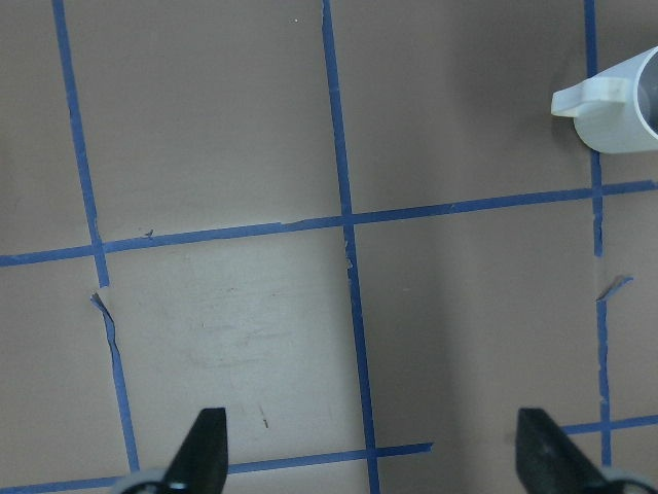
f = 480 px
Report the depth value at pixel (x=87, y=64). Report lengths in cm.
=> 43.2
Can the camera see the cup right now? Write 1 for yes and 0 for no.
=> 1
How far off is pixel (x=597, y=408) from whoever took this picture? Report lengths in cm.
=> 48.0
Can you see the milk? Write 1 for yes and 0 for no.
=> 0
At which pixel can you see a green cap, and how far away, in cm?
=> Not in the image.
